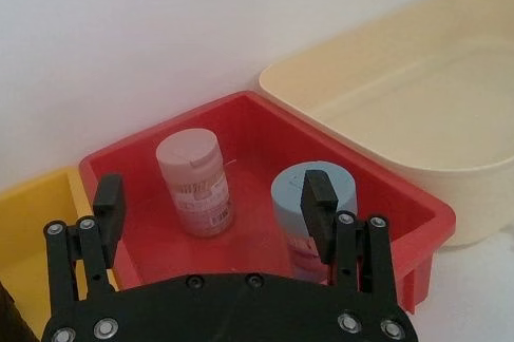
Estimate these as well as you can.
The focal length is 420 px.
What's the minimum gripper opening that fits around the pink jar at pixel 195,181?
A. 190 millimetres
B. 93 millimetres
C. 46 millimetres
D. 386 millimetres
C. 46 millimetres
How long is the pink jar at pixel 195,181, measured along its longest visible side?
A. 198 millimetres
B. 425 millimetres
C. 913 millimetres
D. 92 millimetres
D. 92 millimetres
distance from camera to the blue-lidded jar at pixel 287,195?
A. 256 millimetres
B. 406 millimetres
C. 1021 millimetres
D. 644 millimetres
A. 256 millimetres
